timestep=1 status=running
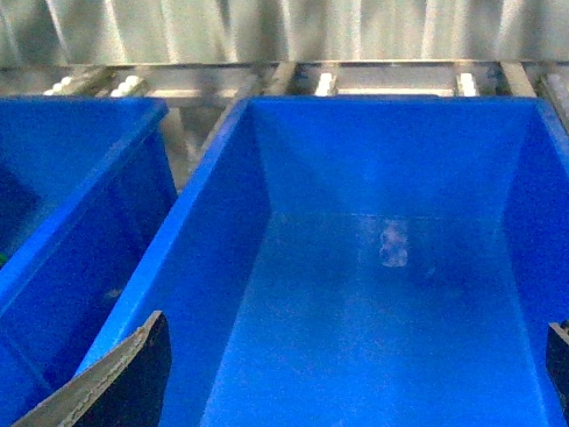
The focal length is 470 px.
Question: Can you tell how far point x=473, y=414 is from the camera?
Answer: 40.3 centimetres

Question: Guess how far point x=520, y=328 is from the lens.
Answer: 47.5 centimetres

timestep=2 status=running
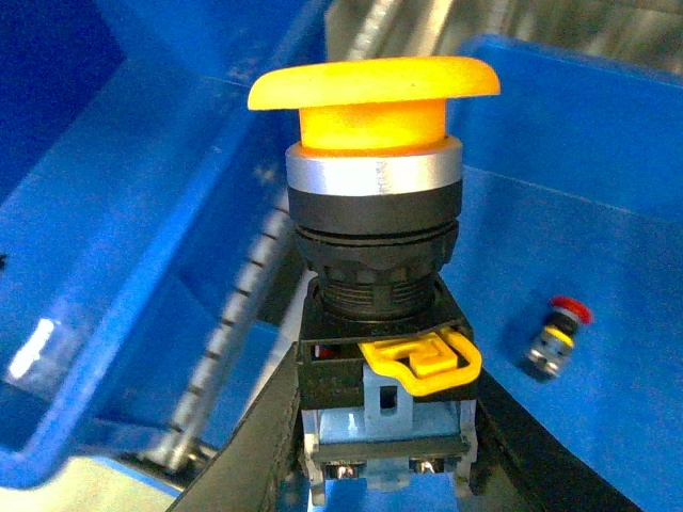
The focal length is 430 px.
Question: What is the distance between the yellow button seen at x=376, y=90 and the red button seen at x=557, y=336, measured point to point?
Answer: 35.3 centimetres

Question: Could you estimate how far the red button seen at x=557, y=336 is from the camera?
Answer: 35.2 centimetres

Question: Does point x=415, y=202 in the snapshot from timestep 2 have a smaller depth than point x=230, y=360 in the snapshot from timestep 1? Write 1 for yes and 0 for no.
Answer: 1

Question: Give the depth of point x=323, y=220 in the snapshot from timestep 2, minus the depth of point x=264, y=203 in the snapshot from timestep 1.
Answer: -58.6 centimetres

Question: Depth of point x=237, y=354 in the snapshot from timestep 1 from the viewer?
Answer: 48.8 centimetres

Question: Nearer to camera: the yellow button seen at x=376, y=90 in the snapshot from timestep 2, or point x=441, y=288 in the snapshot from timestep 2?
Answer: the yellow button seen at x=376, y=90 in the snapshot from timestep 2

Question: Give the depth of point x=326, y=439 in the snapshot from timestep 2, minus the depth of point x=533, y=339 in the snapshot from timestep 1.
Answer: -37.6 centimetres

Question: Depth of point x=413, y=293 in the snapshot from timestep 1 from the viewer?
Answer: 53.4 centimetres

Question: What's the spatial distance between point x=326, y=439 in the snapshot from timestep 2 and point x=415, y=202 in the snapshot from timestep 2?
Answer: 4.3 centimetres

